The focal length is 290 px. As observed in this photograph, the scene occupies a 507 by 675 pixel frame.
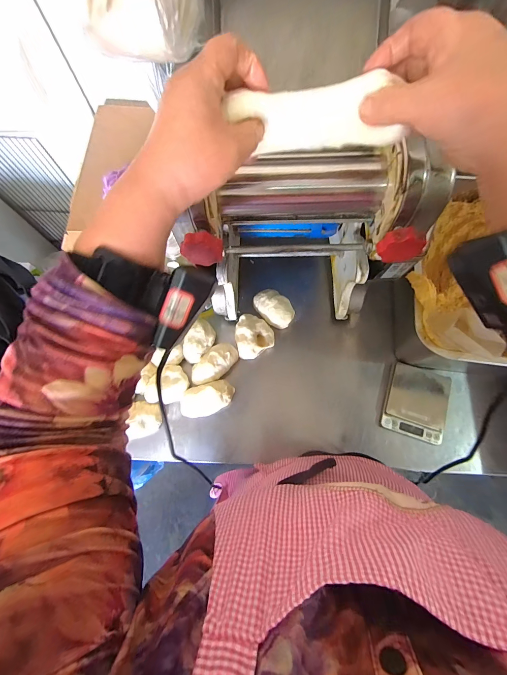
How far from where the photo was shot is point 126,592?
0.174m

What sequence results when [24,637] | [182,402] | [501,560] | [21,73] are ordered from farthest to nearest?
[21,73] → [182,402] → [501,560] → [24,637]

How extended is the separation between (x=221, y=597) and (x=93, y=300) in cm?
20.8

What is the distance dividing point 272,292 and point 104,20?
0.423 m

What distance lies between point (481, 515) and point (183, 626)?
1.528 metres

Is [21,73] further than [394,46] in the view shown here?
Yes

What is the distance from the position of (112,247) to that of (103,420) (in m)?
0.128

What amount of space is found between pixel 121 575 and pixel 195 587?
49mm

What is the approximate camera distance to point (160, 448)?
553 mm

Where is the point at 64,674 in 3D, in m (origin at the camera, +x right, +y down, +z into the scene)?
(-0.085, 0.151, 0.131)

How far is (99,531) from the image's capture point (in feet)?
0.569

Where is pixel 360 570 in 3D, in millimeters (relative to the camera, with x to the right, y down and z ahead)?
(64, 139, 174)

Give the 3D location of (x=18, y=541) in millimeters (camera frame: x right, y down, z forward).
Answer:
(-129, 111, 159)

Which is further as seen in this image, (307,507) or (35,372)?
(307,507)

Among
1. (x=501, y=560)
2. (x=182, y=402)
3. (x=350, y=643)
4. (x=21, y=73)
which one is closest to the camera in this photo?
(x=350, y=643)

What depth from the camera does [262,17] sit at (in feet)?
1.086

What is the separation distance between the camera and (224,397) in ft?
1.765

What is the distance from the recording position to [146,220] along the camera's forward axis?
0.197 m

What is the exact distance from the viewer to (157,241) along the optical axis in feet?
0.685

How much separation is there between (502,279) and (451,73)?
133 mm

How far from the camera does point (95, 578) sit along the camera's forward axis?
0.161 meters

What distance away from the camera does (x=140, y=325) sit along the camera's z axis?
0.701 ft

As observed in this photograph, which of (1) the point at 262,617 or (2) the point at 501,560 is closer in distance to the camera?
(1) the point at 262,617
